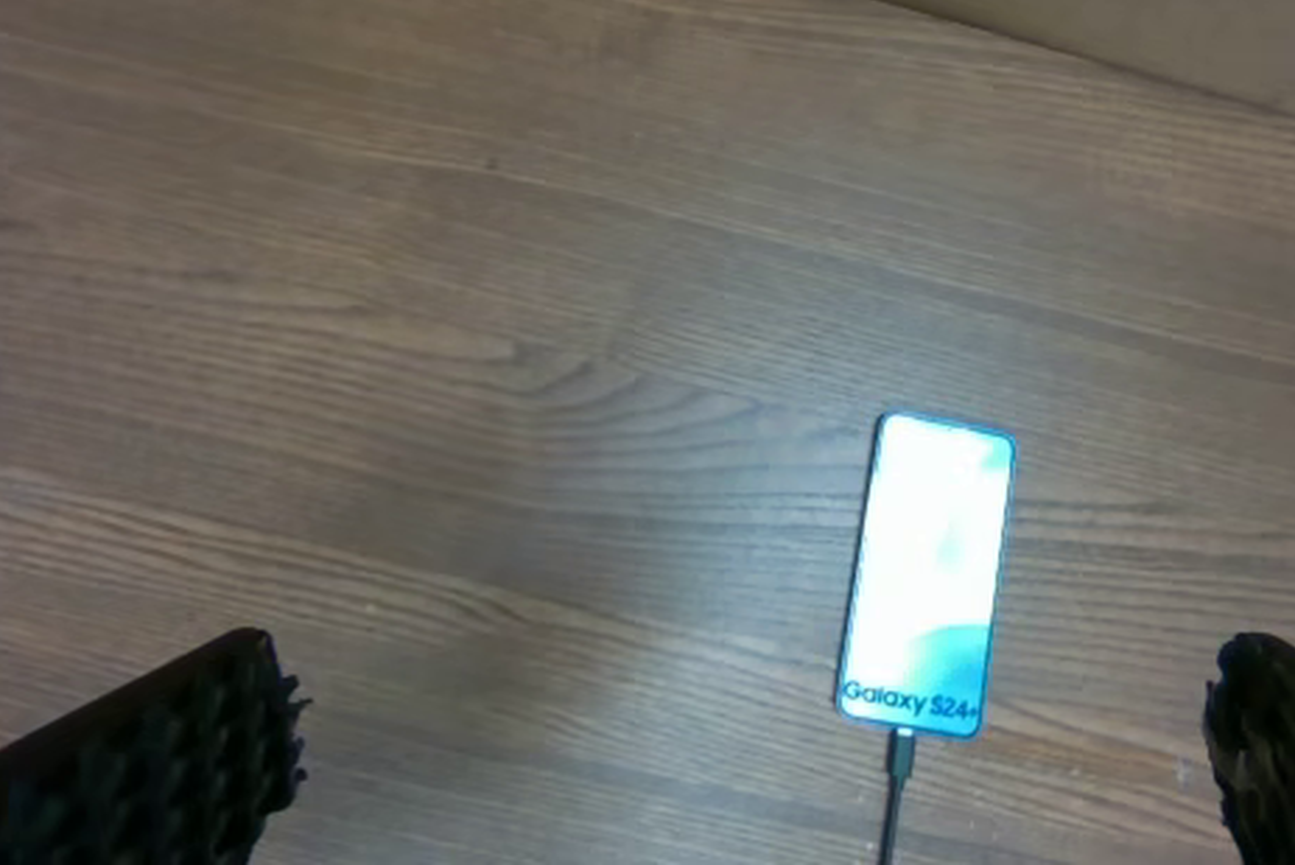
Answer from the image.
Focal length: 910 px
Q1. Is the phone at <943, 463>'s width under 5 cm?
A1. No.

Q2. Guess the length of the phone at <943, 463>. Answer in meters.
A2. Roughly 0.158 m.

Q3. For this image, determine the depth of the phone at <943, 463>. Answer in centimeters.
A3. The camera is 48.6 cm from the phone at <943, 463>.

